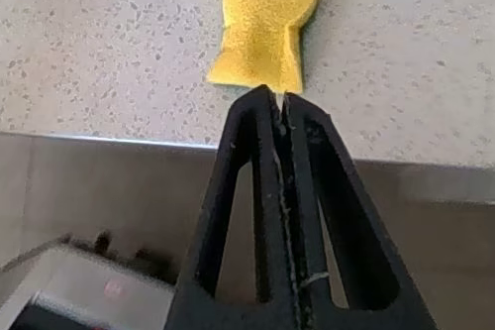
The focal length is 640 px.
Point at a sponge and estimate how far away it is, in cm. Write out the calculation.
Pixel: (269, 8)
Edges: (221, 1), (313, 15)
Span in pixels = sqrt((313 - 221)^2 + (15 - 1)^2) = 93 px
True span: about 5.7 cm
Distance = focal length * true span / span in pixels = 640 * 5.7 / 93 = 39.2 cm
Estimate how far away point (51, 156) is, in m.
1.43
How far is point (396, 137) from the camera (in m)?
0.38
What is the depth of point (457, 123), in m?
0.38
